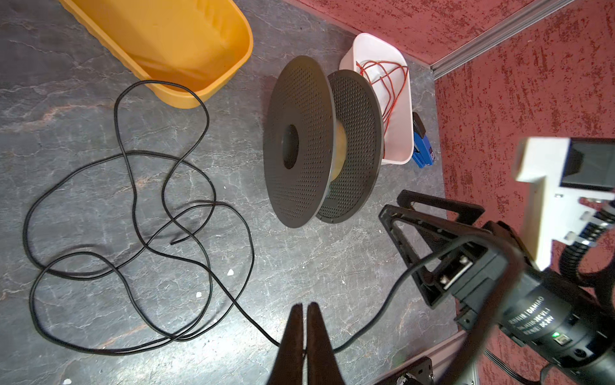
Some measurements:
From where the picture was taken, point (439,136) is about 718mm away.
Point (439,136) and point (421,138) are 255mm apart.
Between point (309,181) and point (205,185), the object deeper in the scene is point (205,185).
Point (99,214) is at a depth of 262mm.
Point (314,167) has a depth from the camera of 244mm.
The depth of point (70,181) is 253mm.
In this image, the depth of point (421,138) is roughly 525mm.
